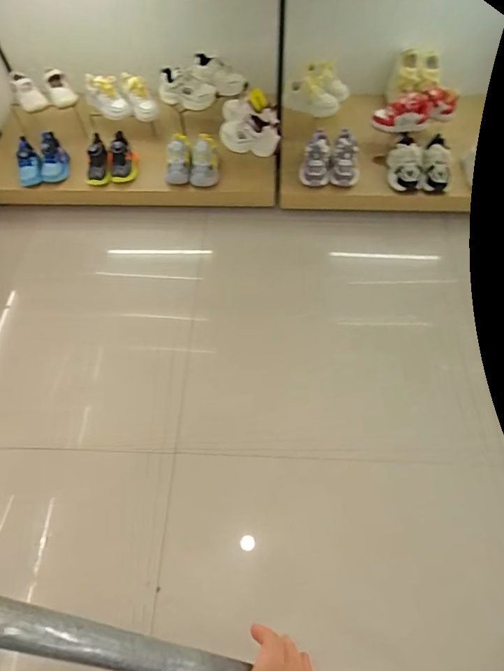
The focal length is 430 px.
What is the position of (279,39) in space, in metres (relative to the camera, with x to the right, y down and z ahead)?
(0.081, -0.873, 1.262)

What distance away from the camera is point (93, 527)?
102.0cm

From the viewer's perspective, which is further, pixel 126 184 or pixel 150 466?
pixel 126 184

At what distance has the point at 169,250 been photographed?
2.107 metres

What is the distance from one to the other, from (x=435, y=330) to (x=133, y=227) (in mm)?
1482

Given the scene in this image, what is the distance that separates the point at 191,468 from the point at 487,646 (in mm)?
706

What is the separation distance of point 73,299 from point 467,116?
1.477m

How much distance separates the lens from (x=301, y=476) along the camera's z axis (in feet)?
3.396

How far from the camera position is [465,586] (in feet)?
2.967

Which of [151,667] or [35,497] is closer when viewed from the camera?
[151,667]

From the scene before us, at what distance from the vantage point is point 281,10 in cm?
109.7

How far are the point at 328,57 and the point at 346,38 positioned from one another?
0.107m

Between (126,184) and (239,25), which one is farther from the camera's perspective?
(126,184)

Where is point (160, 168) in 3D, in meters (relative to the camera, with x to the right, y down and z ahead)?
(-0.290, -0.533, 1.364)

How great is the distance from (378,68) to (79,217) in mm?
1136

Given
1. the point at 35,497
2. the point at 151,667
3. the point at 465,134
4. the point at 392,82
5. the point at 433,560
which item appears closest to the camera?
the point at 151,667

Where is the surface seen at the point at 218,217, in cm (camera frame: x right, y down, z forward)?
(-11.2, -40.1, 145.2)

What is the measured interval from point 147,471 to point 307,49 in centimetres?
133.3

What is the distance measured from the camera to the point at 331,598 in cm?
94.0

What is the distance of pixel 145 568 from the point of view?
993 millimetres

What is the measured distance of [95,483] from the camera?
3.446ft

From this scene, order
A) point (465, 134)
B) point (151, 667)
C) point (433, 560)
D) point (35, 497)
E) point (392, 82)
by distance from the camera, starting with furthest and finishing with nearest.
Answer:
point (392, 82), point (465, 134), point (35, 497), point (433, 560), point (151, 667)

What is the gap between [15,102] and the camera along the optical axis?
4.738ft
